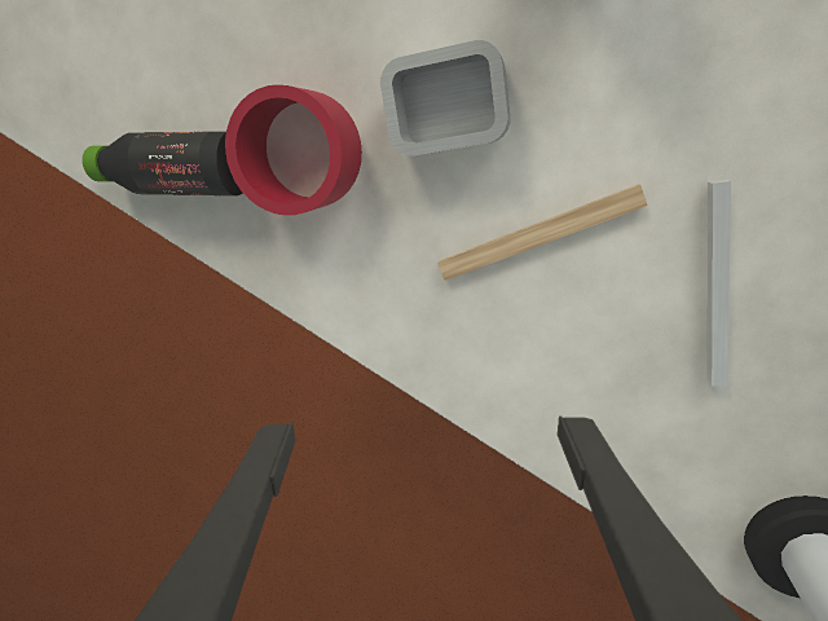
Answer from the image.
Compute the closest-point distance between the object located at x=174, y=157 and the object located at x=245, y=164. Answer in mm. 7 mm
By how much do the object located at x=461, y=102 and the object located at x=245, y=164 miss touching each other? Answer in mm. 34 mm
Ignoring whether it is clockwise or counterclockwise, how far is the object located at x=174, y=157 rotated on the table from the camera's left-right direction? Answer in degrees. 1°
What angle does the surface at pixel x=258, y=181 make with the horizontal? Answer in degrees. 90°
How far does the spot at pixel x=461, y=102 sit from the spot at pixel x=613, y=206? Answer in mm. 137 mm
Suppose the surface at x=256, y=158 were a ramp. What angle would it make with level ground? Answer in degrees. 90°
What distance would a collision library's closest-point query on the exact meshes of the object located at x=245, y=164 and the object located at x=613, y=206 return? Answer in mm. 95 mm
